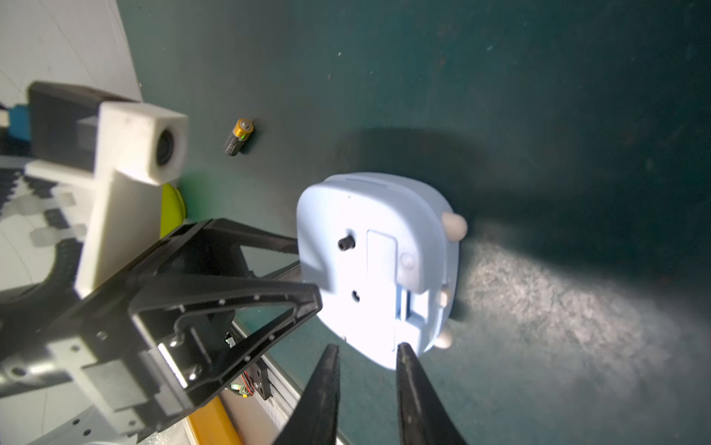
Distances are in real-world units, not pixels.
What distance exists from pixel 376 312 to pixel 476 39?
0.126 metres

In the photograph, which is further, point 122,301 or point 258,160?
point 258,160

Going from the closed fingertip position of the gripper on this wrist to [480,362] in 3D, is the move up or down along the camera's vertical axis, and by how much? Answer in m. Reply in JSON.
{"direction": "down", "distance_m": 0.025}

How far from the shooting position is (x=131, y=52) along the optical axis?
45.8 cm

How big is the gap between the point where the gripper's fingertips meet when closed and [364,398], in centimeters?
16.4

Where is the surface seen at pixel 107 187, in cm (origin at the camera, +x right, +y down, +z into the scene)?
(-11.5, -1.3, 11.3)

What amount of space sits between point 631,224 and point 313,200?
13.4cm

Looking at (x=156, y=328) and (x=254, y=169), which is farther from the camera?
(x=254, y=169)

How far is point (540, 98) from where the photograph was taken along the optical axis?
3.84 inches

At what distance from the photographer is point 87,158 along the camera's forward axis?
112 mm

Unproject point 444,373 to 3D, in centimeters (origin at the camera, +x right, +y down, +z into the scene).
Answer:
(5.3, 9.3, 15.9)

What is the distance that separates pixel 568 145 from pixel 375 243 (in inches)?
3.33

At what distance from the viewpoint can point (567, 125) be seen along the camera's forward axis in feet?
0.309

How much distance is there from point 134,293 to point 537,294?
0.191 m

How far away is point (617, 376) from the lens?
0.101 metres

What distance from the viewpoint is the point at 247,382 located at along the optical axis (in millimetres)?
403

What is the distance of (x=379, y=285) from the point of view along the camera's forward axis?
0.124 meters

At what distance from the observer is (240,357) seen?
0.479 feet

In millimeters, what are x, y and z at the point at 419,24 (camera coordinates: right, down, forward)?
(28, -88, 121)

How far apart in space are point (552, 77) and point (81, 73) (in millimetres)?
661

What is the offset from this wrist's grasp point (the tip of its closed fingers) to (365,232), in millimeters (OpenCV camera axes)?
(2, -44, 27)

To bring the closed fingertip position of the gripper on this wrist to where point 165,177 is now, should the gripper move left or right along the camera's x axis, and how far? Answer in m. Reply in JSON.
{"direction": "left", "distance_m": 0.096}

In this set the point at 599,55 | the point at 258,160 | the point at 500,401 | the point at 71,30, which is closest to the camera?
the point at 599,55

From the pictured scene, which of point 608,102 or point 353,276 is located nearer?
point 608,102

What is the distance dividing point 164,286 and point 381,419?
197 millimetres

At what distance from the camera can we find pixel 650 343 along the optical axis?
0.093m

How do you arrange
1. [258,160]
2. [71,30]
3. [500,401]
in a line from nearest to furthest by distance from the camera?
1. [500,401]
2. [258,160]
3. [71,30]
